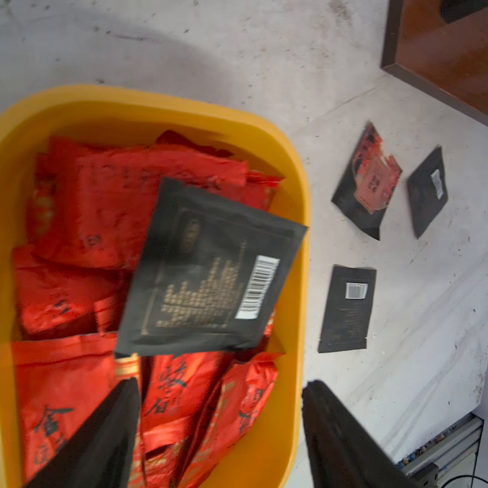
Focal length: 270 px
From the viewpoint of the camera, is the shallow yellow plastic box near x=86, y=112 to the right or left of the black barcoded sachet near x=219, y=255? left
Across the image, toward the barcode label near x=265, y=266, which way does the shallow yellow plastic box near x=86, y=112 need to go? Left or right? right
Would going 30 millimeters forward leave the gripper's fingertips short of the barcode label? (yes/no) yes
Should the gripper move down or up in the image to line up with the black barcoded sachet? up
